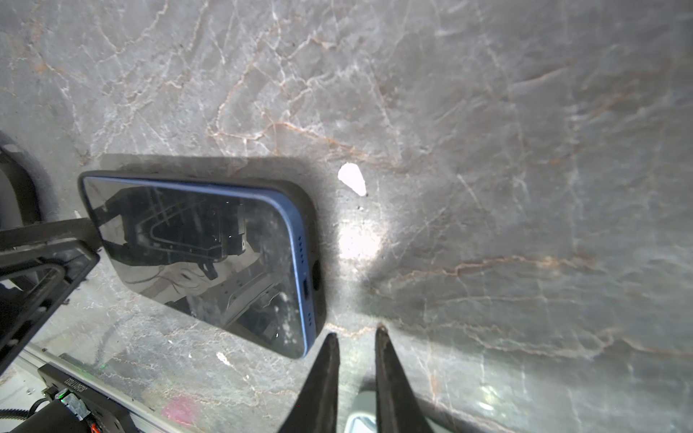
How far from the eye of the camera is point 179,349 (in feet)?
0.61

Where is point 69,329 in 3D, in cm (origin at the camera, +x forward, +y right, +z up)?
(27.2, -31.7, -12.7)

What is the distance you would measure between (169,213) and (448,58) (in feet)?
0.42

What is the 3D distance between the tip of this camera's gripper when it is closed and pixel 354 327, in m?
0.02

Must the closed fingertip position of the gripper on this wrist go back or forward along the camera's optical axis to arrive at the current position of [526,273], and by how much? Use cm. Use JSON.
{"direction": "back", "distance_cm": 1.7}

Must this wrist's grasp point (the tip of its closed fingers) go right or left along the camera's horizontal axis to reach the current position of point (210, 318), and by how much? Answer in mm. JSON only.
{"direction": "left", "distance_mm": 75}

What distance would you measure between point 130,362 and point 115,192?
204 mm

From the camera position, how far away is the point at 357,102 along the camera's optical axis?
0.08 meters

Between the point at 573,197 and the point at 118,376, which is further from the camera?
the point at 118,376

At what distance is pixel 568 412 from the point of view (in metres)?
0.09

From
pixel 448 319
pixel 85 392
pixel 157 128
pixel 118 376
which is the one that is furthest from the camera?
pixel 85 392

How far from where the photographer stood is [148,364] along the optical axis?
218 mm

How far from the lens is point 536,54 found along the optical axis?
61 mm

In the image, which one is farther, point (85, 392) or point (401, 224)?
point (85, 392)

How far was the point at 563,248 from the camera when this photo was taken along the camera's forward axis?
0.07 m

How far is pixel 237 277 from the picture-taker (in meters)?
0.11

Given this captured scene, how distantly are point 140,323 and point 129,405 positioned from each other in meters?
0.16

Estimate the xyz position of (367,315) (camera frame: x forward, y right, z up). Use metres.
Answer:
(0.107, 0.005, -0.044)

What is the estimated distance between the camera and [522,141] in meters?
0.07

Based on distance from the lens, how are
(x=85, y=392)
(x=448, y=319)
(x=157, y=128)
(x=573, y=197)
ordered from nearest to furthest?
(x=573, y=197) < (x=448, y=319) < (x=157, y=128) < (x=85, y=392)

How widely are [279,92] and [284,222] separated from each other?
0.04m

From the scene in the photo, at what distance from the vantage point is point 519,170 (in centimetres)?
7.0

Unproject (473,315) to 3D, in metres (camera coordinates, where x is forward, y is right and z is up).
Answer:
(0.089, 0.042, -0.037)

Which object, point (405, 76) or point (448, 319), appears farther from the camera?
point (448, 319)

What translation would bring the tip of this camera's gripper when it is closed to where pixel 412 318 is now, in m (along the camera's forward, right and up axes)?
(0.004, 0.024, 0.009)

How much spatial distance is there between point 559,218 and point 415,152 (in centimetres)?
4.4

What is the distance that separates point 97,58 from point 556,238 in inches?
8.04
